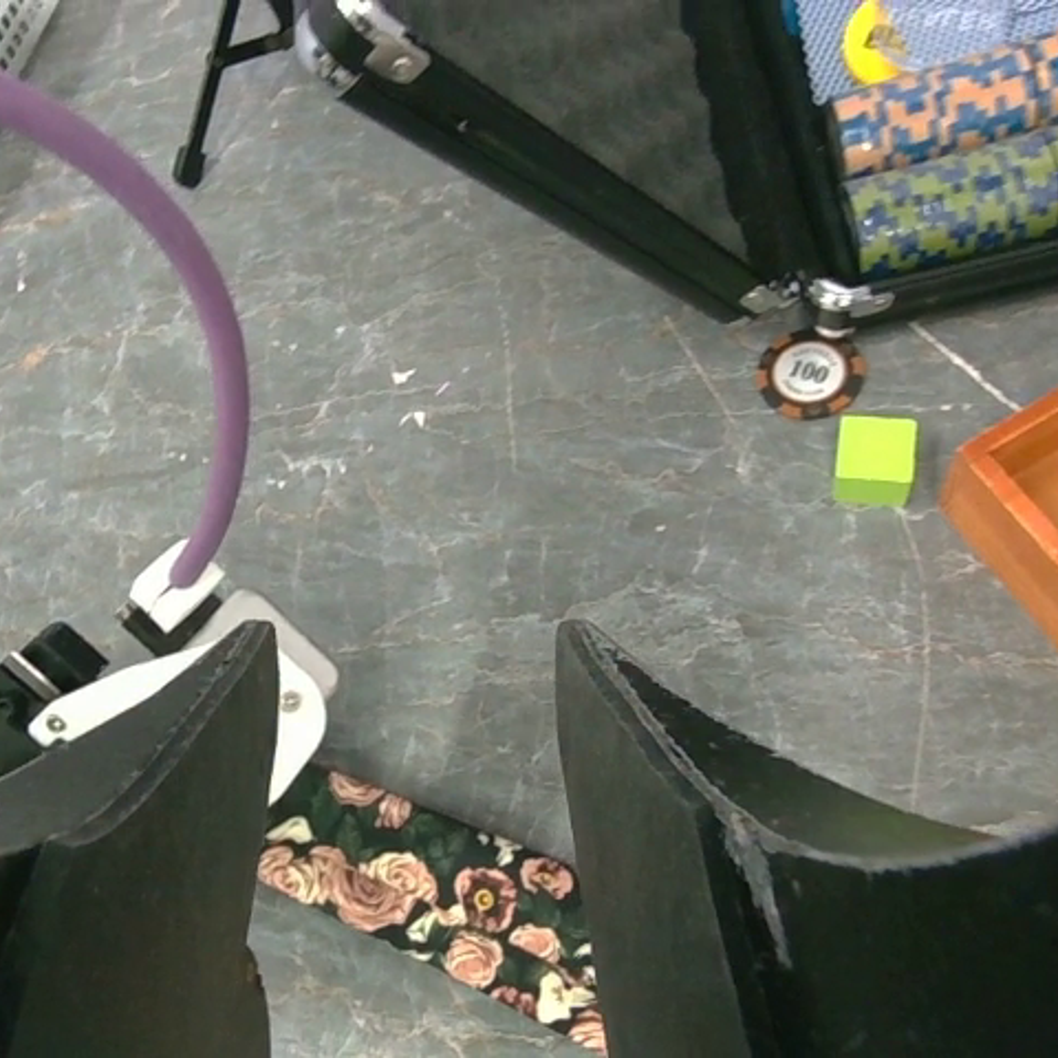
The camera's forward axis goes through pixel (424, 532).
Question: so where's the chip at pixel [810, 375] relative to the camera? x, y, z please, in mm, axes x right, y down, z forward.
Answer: (153, -62, 378)

